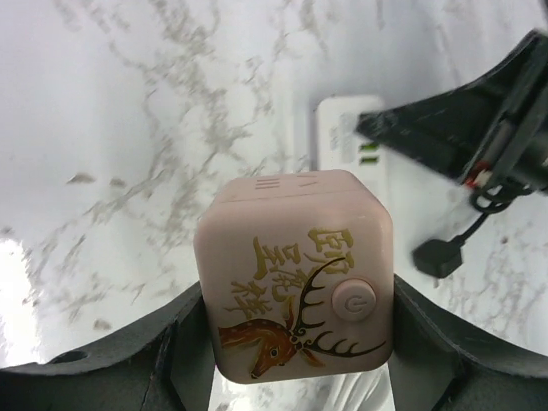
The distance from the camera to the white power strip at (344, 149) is 310 mm.
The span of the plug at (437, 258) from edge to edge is 42 mm.
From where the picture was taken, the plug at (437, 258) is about 346 mm away.
